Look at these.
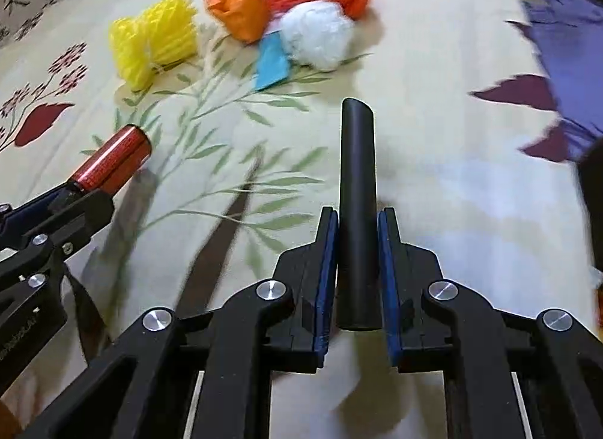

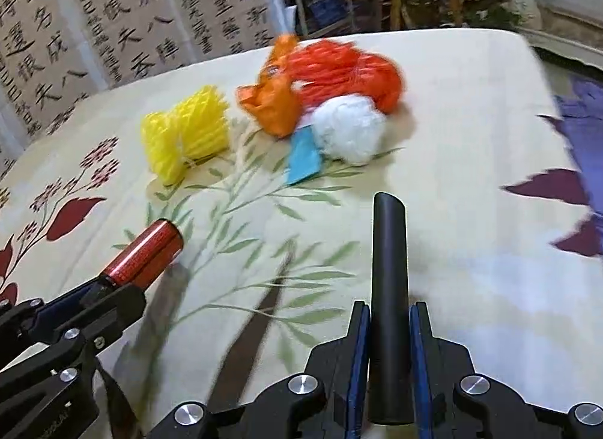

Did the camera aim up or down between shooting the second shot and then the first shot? down
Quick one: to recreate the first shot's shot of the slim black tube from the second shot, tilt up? no
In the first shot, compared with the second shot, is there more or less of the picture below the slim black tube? more
